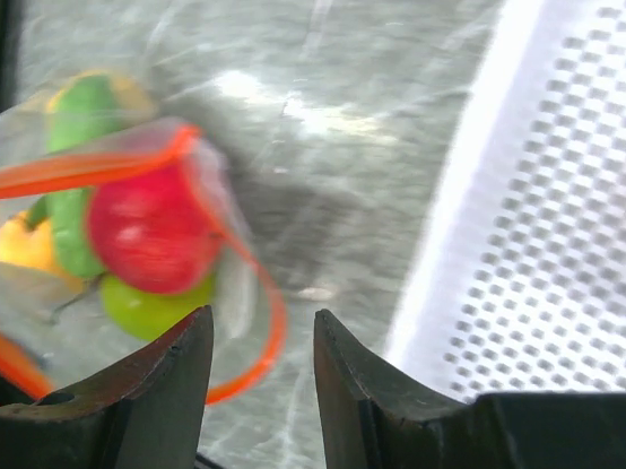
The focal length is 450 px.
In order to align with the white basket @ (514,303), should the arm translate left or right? right
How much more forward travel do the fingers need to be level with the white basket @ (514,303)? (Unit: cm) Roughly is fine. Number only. 8
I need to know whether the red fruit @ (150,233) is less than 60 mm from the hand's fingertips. no
